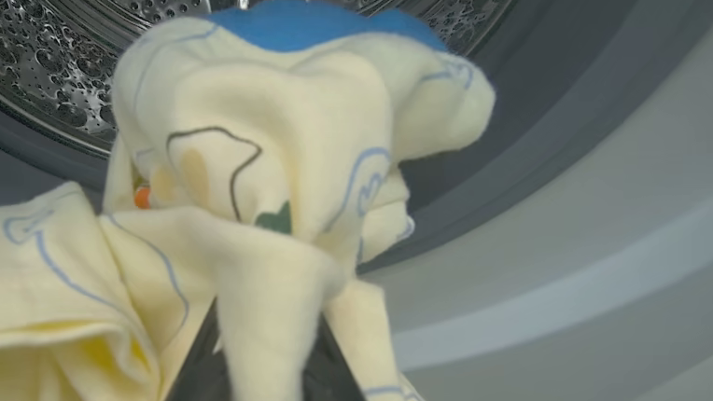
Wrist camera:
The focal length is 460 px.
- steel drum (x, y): (61, 10)
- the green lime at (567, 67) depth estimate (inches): green lime not visible
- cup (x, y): not in the image
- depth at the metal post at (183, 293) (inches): no metal post in view
